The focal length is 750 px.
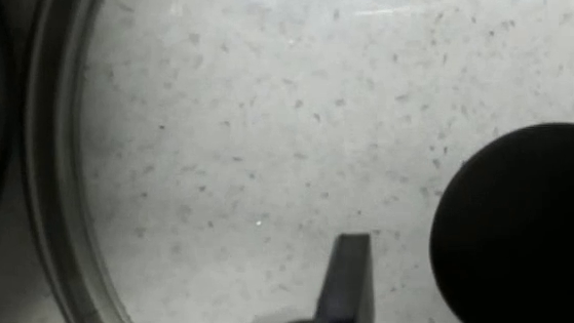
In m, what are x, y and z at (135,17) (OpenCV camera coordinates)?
(-0.042, -0.041, 0.229)

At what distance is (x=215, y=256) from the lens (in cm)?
24.6

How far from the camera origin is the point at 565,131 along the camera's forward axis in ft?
0.529

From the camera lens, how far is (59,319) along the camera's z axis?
0.257 m

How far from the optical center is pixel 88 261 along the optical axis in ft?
0.811

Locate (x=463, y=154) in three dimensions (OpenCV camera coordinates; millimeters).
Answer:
(55, -2, 231)

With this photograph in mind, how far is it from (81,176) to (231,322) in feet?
0.213

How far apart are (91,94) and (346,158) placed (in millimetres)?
77

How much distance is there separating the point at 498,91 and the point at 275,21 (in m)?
0.070

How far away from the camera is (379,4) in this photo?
22.1cm

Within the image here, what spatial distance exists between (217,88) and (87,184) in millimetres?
50

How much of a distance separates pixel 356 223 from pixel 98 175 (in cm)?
8.0

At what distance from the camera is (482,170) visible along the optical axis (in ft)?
0.541

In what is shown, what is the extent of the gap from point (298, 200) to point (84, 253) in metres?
0.067

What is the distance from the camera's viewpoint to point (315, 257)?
0.244 metres

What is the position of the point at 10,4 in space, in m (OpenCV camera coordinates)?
(-0.076, -0.044, 0.231)

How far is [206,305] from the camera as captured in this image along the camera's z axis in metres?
0.251

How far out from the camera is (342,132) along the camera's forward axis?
23.2 cm
